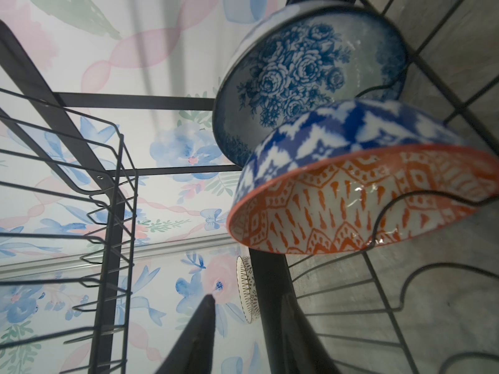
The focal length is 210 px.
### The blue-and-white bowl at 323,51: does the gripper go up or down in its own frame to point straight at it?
Up.

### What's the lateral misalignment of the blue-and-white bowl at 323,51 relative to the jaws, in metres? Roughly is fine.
0.05 metres to the right.

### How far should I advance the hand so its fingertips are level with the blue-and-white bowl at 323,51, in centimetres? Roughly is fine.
11 centimetres.

